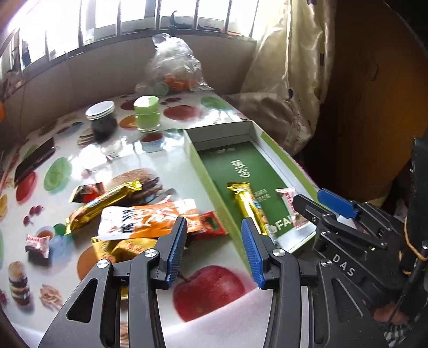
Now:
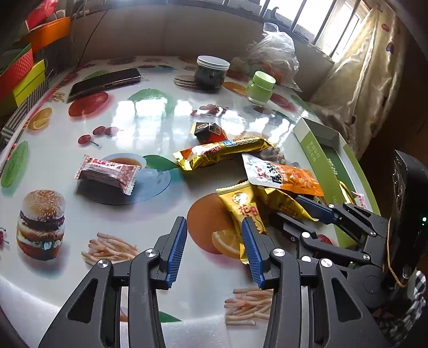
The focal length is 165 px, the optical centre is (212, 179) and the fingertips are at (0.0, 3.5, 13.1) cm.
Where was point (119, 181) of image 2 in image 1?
[40, 250]
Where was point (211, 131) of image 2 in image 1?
[83, 193]
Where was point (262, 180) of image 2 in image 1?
[110, 234]
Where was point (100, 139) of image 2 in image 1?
[33, 217]
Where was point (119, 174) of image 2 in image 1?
[39, 245]
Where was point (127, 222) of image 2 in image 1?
[52, 275]
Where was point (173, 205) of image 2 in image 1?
[69, 260]
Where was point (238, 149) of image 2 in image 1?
[104, 204]
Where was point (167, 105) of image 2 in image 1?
[68, 172]
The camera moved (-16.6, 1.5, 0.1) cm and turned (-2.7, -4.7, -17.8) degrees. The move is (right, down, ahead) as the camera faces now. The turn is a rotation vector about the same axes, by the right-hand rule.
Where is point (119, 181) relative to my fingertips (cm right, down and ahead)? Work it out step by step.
Match in image 1: (40, 250)
Lens distortion: too large to triangulate
Estimated depth: about 13.8 cm
Right of the camera: about -8.9 cm
Down from the camera: about 0.1 cm
From the fingertips = (right, down, depth) - fingertips = (-8.9, 0.1, 13.8) - (0.0, 3.5, 13.1) = (-8.9, -3.4, 0.7) cm
Between the fingers? no
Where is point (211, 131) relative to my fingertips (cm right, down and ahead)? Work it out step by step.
Match in image 1: (83, 193)
Lens distortion: too large to triangulate
Estimated depth: about 19.8 cm
Right of the camera: about -0.1 cm
Down from the camera: about -6.0 cm
From the fingertips = (right, down, depth) - fingertips = (-0.1, -6.0, 19.8) - (0.0, 3.5, 13.1) = (-0.1, -9.5, 6.7) cm
Between the fingers? no
